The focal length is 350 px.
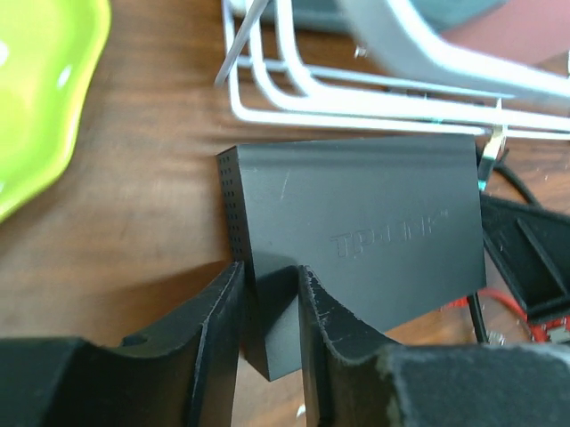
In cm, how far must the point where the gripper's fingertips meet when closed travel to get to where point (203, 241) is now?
3.4

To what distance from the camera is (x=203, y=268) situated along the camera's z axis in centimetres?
15.5

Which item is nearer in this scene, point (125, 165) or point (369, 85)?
point (125, 165)

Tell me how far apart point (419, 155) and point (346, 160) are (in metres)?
0.051

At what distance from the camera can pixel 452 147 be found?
0.671ft

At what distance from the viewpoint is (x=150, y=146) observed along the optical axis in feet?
0.473

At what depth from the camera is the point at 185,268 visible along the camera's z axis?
0.151 m

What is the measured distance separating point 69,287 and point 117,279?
16 mm

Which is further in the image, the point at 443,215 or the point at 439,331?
the point at 439,331

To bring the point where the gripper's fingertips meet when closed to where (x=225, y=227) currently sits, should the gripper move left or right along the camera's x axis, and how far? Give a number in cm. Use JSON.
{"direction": "left", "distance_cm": 2.2}

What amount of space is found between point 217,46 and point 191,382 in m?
0.145

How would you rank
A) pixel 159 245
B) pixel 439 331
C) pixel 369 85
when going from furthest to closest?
1. pixel 439 331
2. pixel 369 85
3. pixel 159 245

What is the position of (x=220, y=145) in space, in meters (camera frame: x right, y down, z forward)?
(-0.032, -0.032, 0.159)

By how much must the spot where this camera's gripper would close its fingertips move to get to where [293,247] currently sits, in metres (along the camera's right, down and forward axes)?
(0.009, -0.011, 0.002)

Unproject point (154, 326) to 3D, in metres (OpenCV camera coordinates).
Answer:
(-0.033, 0.026, 0.083)

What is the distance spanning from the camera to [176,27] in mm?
149

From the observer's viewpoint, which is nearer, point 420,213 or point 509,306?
point 420,213

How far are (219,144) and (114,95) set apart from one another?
46 mm

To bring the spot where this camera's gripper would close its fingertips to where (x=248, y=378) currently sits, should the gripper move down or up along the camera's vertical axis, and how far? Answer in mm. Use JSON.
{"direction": "down", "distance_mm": 54}

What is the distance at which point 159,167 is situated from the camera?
14.6 centimetres

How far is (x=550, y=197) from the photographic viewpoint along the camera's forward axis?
31.4 centimetres

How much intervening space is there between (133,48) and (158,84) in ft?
0.054

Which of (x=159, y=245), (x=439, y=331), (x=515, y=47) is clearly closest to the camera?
(x=159, y=245)

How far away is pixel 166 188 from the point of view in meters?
0.147

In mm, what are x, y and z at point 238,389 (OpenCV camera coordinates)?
(-25, 82, 163)

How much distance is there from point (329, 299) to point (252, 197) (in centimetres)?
5.8

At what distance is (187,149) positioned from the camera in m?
0.152
